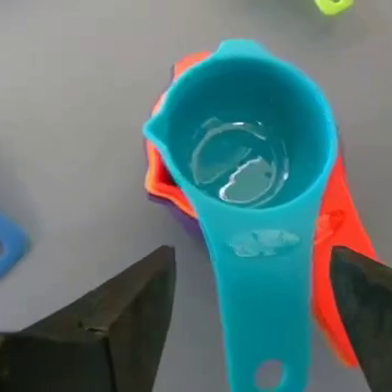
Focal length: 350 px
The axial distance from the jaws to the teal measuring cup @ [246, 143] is 6.5 centimeters.
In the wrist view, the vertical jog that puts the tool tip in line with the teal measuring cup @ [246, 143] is 2.4 centimeters up.
